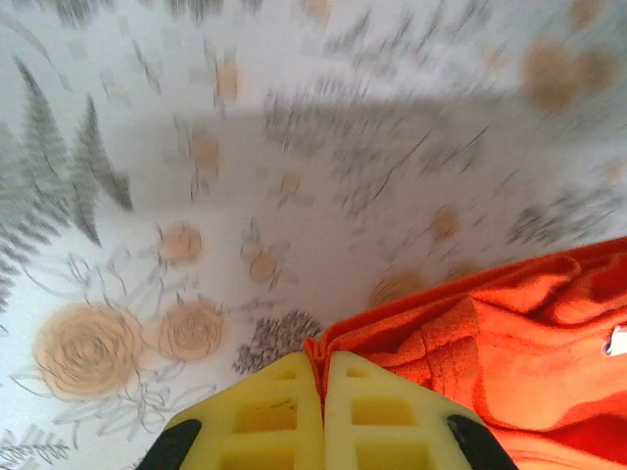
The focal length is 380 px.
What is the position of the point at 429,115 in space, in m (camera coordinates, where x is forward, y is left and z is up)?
(0.210, -0.062, 0.067)

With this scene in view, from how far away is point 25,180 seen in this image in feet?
0.501

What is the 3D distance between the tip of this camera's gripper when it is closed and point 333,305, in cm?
9.9

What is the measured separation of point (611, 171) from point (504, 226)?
0.322 feet

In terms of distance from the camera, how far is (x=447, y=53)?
213 mm

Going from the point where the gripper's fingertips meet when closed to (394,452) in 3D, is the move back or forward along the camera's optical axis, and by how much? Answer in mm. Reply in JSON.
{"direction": "back", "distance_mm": 35}

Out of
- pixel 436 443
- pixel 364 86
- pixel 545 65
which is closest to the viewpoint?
pixel 436 443

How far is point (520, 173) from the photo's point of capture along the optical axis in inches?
9.03

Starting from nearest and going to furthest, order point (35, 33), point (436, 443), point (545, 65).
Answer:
point (436, 443)
point (35, 33)
point (545, 65)

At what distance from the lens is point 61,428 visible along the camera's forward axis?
15.7 cm

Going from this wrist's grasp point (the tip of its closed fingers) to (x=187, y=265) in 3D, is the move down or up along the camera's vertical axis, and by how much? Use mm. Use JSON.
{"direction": "up", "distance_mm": 21}

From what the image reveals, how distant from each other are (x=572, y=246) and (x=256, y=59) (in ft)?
0.728

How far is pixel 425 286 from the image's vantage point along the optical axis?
0.209m

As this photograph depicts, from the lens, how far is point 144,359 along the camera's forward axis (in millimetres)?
166

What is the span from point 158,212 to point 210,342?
6.3cm

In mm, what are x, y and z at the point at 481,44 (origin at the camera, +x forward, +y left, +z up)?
(220, -96, 112)

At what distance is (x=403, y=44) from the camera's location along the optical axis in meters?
0.205

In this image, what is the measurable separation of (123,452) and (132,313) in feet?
0.198

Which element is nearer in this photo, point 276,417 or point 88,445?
point 276,417

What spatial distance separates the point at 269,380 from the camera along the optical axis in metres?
0.077

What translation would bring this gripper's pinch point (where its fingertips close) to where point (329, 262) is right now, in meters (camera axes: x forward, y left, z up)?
(0.099, -0.005, 0.021)

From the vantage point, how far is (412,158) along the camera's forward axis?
0.678ft

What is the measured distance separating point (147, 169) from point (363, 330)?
120mm

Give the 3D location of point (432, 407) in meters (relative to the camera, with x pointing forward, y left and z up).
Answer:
(0.066, -0.020, -0.030)

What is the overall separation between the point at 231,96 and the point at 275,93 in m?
0.021

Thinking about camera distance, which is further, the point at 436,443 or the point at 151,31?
the point at 151,31

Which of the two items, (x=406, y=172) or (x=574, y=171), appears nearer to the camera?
(x=406, y=172)
